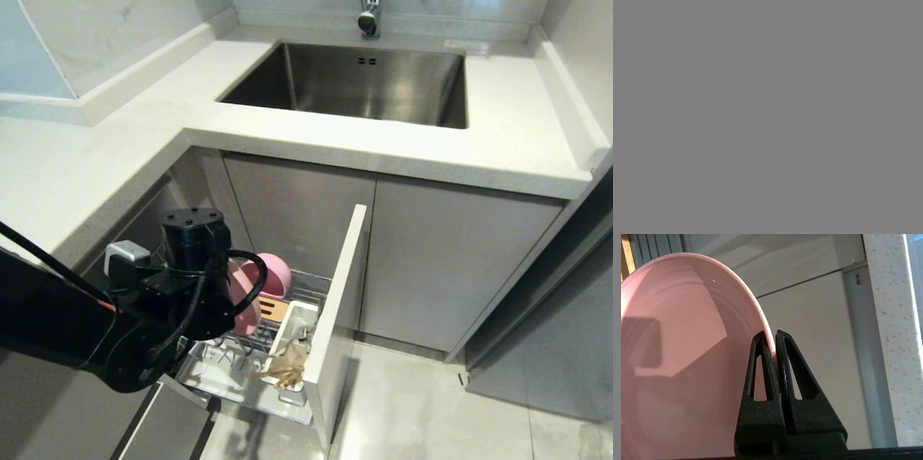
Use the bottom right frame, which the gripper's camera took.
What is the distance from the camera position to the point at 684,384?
0.202 m

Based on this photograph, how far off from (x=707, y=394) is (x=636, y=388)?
8.6 centimetres

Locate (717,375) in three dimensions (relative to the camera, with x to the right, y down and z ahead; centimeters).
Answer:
(-5.0, 2.6, 18.4)

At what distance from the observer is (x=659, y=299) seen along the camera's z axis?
19.5 cm

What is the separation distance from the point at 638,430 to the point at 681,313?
0.128 m

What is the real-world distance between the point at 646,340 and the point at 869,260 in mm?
288

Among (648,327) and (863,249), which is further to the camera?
(863,249)

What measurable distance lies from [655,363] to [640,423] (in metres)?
0.064

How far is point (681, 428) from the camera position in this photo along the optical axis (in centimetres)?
19.6

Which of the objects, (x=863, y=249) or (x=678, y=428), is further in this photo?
(x=863, y=249)

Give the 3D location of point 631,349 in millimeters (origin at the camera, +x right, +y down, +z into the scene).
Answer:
(-150, 2, 207)

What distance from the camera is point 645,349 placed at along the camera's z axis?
0.209 metres

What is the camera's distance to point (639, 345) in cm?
20.9

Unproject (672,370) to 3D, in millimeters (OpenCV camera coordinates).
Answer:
(-103, 24, 206)

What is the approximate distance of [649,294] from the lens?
19.2 cm

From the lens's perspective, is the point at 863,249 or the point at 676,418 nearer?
the point at 676,418

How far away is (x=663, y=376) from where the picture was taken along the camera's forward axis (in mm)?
208

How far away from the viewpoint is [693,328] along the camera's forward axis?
19.5 cm

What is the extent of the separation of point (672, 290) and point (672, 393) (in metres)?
0.105

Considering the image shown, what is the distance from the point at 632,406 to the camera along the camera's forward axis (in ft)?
0.662

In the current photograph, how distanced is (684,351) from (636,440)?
10.2 centimetres
